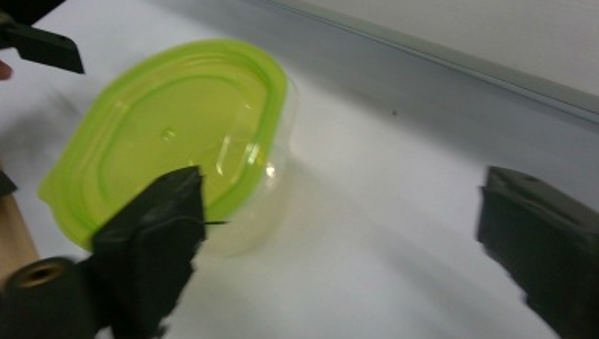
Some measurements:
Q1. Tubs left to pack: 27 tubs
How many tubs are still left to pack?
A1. 27 tubs

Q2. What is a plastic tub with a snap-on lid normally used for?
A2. It is normally used for storing food and keeping it fresh.

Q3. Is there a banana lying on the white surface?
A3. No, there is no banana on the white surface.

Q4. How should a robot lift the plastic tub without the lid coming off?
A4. It should grip the tub gently by the sides of its body rather than pulling on the lid.

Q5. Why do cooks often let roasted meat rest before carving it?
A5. Resting helps the meat keep its juices when it is cut.

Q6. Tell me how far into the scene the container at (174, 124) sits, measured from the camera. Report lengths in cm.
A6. 17.1 cm

